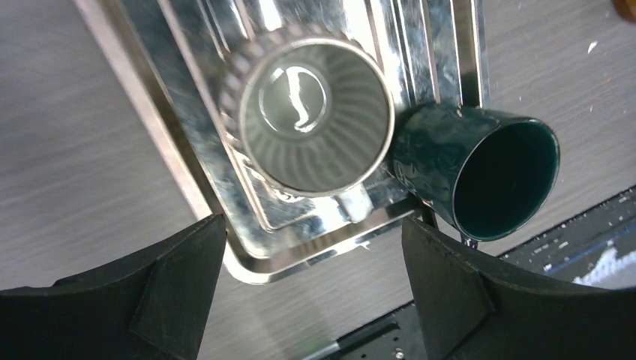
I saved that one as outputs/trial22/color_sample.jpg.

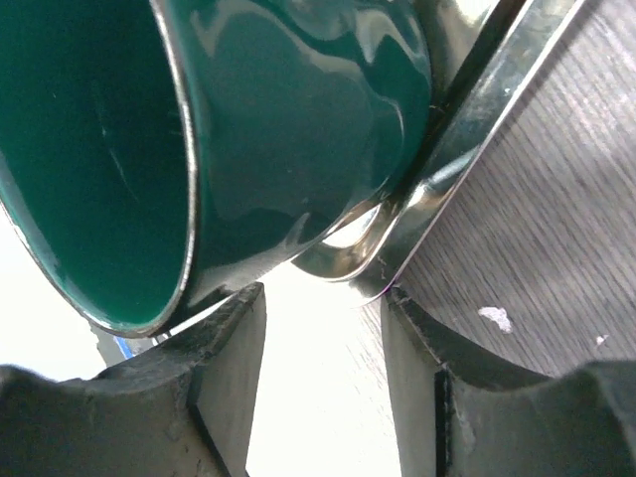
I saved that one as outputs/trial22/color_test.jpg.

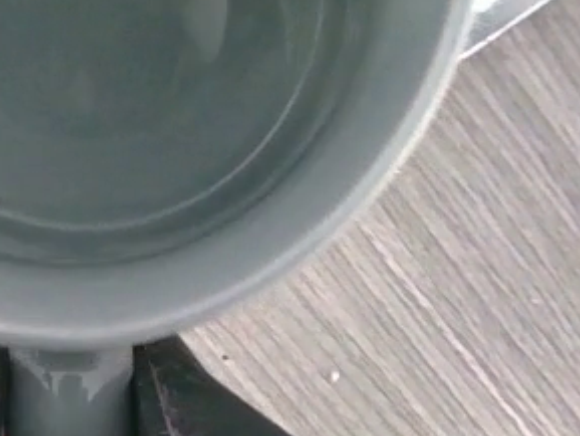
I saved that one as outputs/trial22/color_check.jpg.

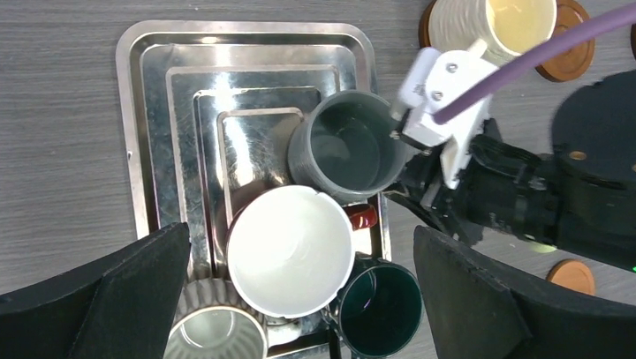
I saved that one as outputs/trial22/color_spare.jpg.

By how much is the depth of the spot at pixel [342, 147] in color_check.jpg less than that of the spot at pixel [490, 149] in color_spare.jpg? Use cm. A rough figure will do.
14 centimetres
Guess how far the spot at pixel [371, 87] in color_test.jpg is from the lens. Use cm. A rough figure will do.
about 8 centimetres
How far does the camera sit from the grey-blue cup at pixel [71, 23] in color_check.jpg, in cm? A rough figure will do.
about 14 centimetres
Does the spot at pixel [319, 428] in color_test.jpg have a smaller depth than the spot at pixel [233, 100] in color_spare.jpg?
yes
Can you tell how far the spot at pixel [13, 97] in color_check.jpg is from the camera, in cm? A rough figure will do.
about 13 centimetres
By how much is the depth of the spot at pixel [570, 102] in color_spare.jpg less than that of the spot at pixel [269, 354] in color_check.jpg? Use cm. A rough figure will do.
4 centimetres
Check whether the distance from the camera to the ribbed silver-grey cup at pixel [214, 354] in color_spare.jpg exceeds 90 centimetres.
no
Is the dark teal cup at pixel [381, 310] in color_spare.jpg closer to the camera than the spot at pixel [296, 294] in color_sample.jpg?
no
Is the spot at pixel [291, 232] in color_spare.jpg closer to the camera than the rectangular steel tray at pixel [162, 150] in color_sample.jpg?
no
